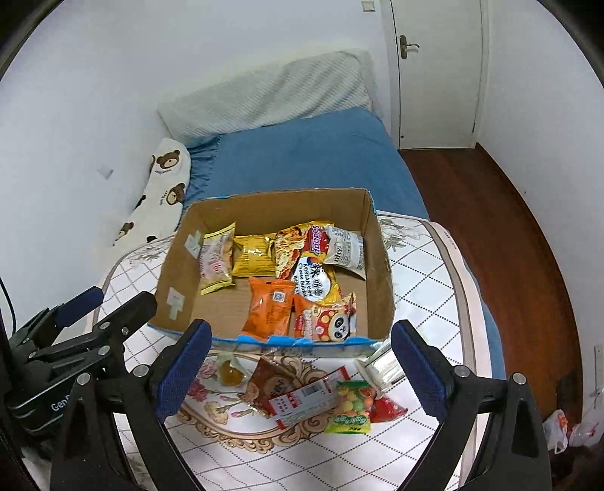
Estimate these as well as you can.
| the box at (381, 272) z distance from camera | 31 centimetres |
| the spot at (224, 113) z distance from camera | 135 centimetres |
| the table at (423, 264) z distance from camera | 38 centimetres |
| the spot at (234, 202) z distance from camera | 41 centimetres |
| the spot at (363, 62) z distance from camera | 109 centimetres |
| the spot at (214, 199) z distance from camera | 40 centimetres |
